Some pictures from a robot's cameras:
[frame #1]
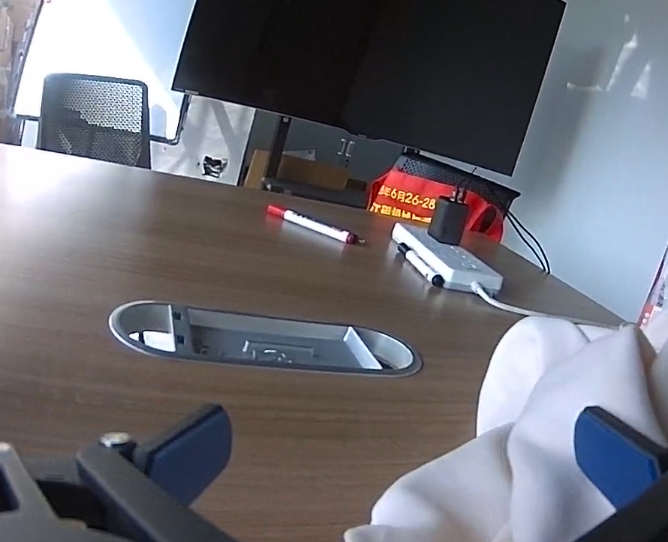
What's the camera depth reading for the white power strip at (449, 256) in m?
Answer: 0.79 m
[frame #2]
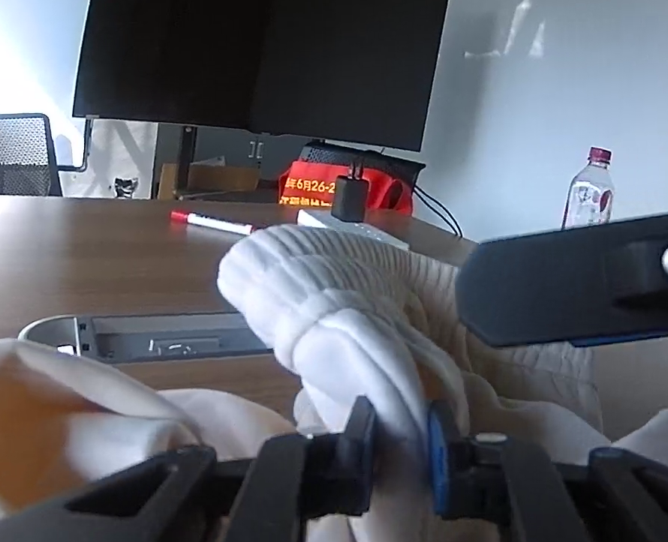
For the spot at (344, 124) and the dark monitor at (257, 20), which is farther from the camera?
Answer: the spot at (344, 124)
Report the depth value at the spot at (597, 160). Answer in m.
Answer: 0.70 m
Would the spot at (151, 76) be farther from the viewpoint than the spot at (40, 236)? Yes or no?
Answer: yes
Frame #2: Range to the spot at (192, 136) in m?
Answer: 2.00 m
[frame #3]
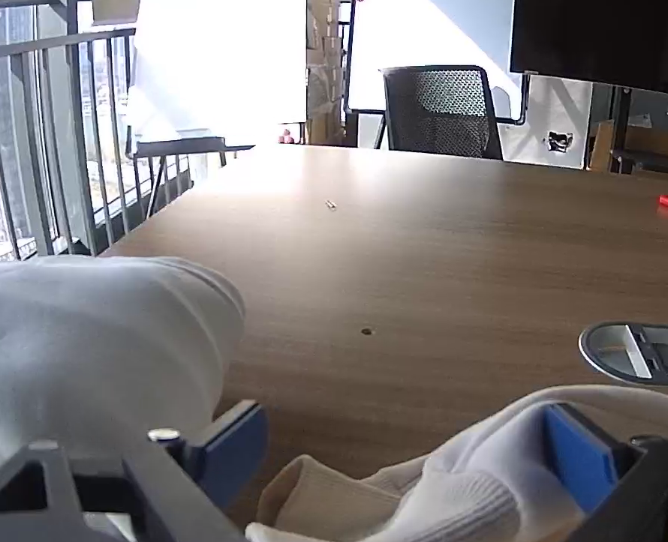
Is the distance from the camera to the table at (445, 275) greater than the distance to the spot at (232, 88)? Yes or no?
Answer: no
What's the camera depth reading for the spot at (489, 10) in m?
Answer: 1.64 m
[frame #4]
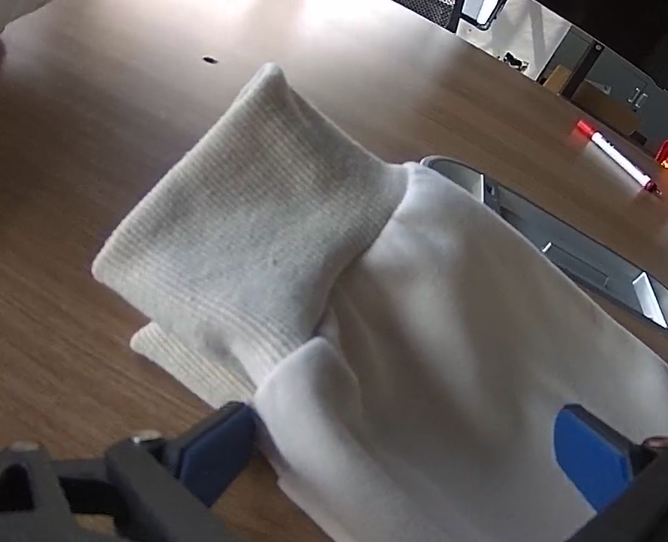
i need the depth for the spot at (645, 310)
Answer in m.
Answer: 0.38 m
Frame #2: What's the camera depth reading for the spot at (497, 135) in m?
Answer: 2.53 m
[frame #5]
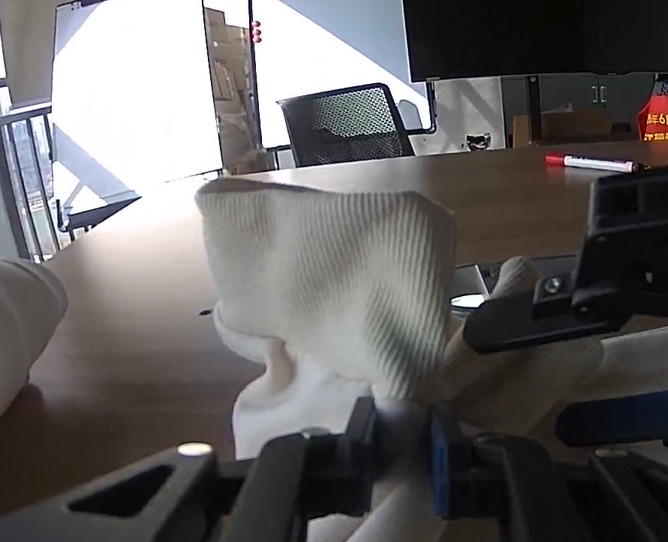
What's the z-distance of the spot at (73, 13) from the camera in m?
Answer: 1.81 m
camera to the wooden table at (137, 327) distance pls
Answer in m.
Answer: 0.43 m
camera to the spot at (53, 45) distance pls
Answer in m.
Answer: 1.81 m
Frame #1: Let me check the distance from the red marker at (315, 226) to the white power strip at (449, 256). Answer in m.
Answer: 0.21 m
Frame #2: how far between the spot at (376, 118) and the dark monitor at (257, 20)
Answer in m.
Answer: 0.64 m
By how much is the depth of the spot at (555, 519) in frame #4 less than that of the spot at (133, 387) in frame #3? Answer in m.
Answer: 0.04 m
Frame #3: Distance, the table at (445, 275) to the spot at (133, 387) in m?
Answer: 0.37 m
